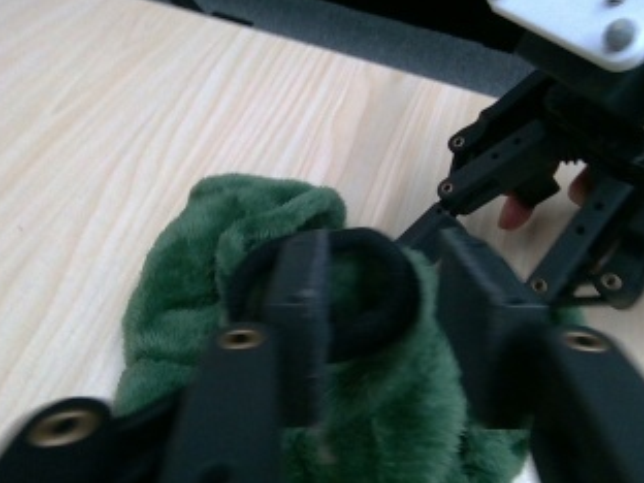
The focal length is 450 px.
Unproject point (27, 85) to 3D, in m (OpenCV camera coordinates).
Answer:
(-0.189, -0.101, 0.297)

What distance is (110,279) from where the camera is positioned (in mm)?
224

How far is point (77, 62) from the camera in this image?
31.0 centimetres

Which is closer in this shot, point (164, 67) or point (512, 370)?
point (512, 370)

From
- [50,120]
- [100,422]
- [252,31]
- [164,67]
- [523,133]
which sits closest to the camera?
[100,422]

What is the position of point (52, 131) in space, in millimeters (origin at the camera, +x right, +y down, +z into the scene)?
(-161, -66, 275)

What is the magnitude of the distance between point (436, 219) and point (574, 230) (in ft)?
0.18

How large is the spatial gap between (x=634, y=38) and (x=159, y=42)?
30.3 centimetres

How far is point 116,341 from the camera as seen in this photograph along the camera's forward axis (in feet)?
0.68

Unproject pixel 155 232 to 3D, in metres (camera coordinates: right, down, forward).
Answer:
(-0.087, -0.005, 0.239)

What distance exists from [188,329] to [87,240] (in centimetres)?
9.3

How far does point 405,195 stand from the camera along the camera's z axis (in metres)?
0.26

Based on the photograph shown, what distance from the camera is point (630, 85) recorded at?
133 mm

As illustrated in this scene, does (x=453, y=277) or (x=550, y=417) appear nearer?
(x=550, y=417)

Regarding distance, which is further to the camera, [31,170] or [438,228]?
[31,170]

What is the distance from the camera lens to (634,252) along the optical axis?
0.448 ft

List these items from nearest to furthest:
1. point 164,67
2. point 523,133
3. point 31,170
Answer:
1. point 523,133
2. point 31,170
3. point 164,67

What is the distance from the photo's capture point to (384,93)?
1.005 ft

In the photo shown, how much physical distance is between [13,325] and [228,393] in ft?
0.66

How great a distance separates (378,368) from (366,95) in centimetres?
22.2

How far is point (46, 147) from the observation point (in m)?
0.27

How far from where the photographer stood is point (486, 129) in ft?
0.64

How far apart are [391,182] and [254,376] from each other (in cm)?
21.6
